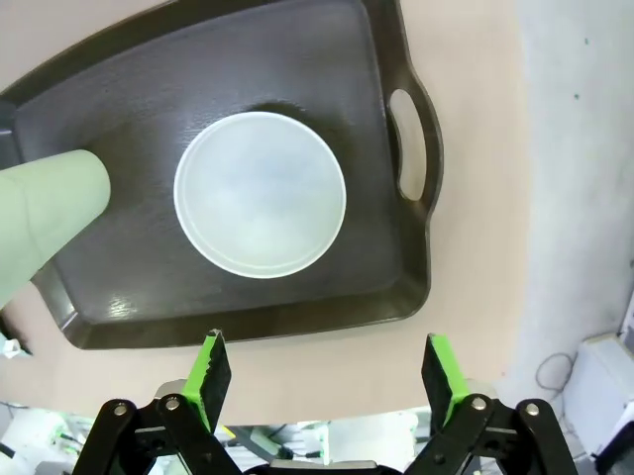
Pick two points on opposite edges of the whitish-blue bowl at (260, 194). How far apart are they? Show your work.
Physical size ≈ 11.5 cm
Opposite edges: (173, 195), (346, 195)
Size in the image = 346 - 173 = 173 px
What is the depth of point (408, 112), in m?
0.245
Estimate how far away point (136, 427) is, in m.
0.087
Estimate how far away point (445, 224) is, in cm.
29.7
